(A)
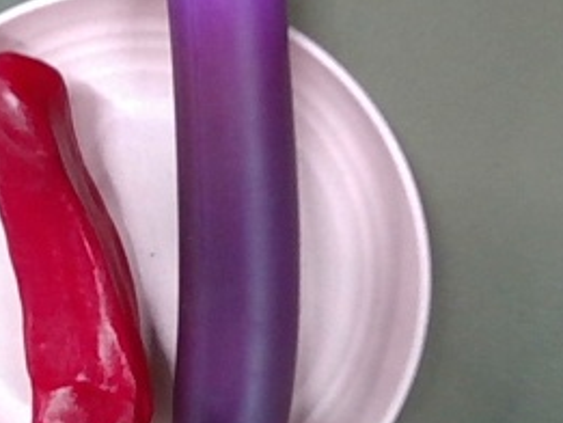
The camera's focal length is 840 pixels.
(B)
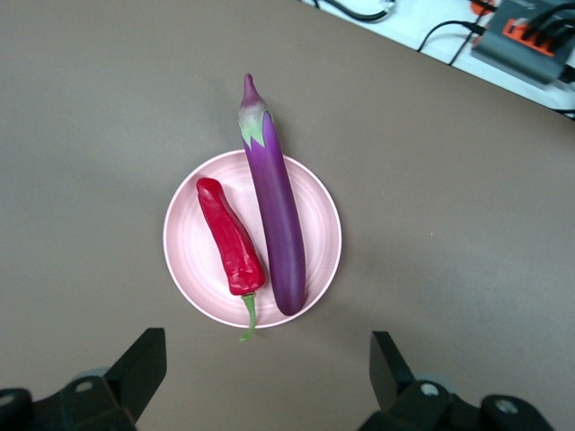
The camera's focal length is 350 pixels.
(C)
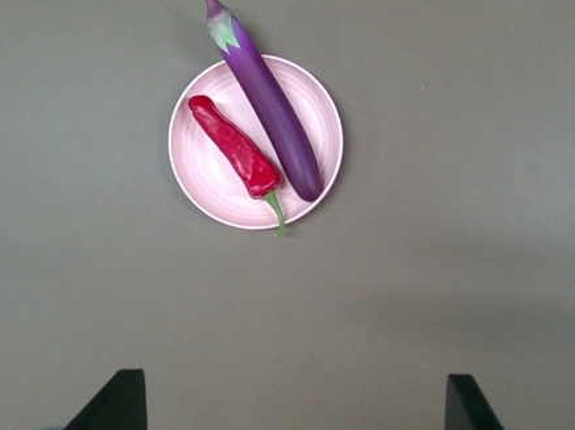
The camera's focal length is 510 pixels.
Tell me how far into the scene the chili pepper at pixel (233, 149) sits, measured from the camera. 57 cm.
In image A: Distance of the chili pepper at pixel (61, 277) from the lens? 27 cm.
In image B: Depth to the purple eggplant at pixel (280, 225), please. 36 cm.
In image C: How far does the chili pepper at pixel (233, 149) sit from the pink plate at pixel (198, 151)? 6 cm.
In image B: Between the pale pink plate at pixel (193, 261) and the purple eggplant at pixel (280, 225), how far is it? 12 cm.
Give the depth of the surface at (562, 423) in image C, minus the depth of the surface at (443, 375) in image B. 19 cm.
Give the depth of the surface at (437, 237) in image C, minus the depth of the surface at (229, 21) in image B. 19 cm.
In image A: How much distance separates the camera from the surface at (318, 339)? 30 cm.
